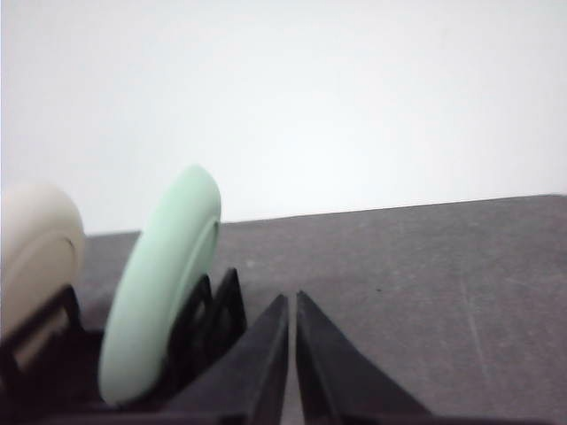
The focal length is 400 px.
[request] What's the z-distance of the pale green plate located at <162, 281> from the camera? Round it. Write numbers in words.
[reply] twenty-six centimetres
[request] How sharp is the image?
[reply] Soft and slightly blurry.
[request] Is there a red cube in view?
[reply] No, there is no red cube in view.
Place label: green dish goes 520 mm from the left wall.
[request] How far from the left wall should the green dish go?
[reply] It should go 520 mm from the left wall.
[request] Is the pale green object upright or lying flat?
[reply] It is standing upright, tilted slightly.
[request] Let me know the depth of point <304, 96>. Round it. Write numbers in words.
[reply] sixty-seven centimetres
